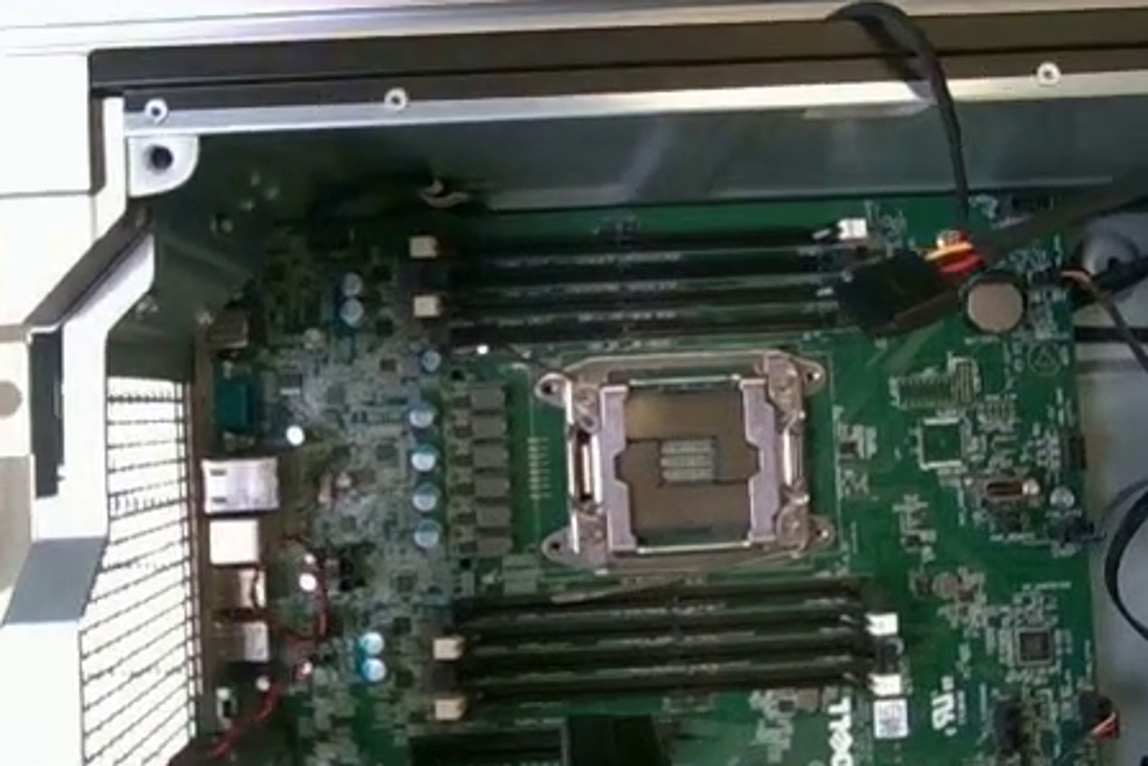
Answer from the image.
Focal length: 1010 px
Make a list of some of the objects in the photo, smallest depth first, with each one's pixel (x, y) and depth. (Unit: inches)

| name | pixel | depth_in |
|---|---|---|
| black cable | [890, 24] | 8.2 |
| black power connector | [903, 290] | 8.9 |
| silver CPU socket | [677, 462] | 14.1 |

